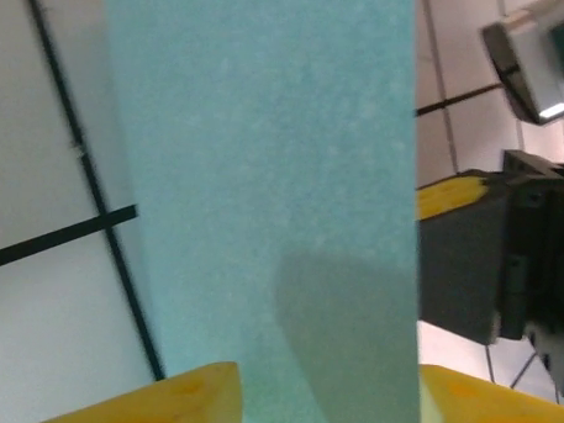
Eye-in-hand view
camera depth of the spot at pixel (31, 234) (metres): 0.130
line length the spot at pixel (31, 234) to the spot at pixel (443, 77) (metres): 0.224
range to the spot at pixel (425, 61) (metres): 0.255
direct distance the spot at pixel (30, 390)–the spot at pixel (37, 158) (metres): 0.060
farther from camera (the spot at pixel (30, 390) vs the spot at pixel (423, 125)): spot at pixel (423, 125)
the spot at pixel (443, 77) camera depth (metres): 0.268
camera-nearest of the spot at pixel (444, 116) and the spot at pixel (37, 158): spot at pixel (37, 158)
